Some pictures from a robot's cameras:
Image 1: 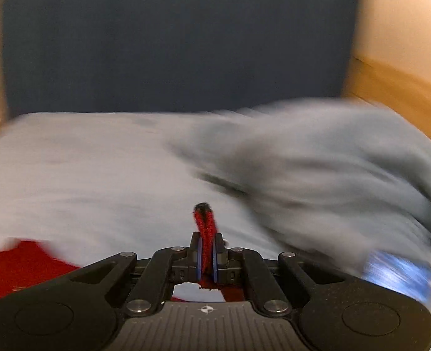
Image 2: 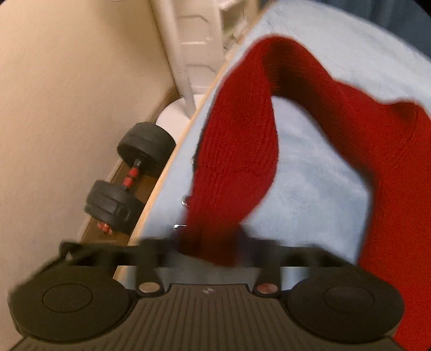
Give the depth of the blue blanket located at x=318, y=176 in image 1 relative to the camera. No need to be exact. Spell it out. Forty-four centimetres.
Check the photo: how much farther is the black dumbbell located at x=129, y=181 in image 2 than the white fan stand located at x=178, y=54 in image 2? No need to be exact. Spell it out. Twelve centimetres.
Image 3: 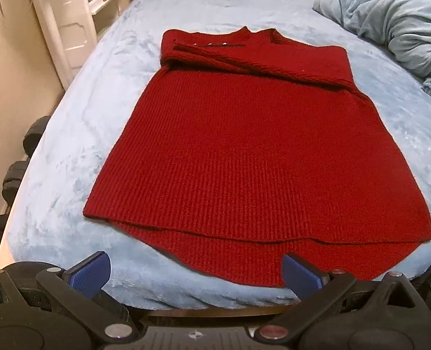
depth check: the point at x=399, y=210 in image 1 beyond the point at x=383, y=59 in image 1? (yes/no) No.
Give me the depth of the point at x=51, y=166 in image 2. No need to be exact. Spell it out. Forty-one centimetres.
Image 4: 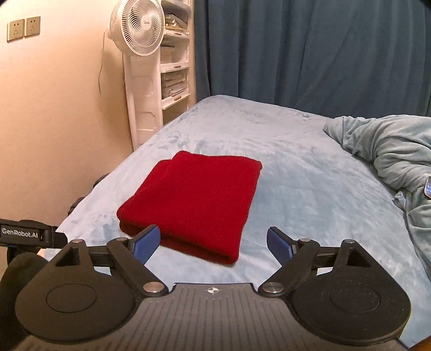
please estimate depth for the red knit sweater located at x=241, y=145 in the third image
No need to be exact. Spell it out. Thirty-nine centimetres.
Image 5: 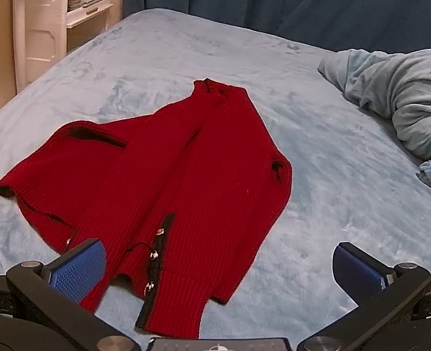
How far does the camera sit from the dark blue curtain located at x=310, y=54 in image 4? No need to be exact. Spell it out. One hundred eleven centimetres.
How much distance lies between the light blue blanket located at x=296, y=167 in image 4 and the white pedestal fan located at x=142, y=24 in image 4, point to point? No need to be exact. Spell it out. Ninety-one centimetres.
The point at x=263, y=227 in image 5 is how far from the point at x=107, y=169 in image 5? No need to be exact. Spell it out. Twenty-eight centimetres.
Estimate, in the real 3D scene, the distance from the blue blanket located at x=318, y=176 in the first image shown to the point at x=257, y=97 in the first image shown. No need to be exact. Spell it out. Eighty-eight centimetres.
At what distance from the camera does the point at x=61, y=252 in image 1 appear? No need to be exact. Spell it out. Forty centimetres.
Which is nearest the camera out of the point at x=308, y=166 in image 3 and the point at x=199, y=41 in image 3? The point at x=308, y=166 in image 3.
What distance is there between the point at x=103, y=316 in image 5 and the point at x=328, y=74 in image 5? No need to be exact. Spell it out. One hundred fifteen centimetres.
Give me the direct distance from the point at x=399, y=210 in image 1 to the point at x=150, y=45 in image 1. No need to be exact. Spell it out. One hundred twelve centimetres.
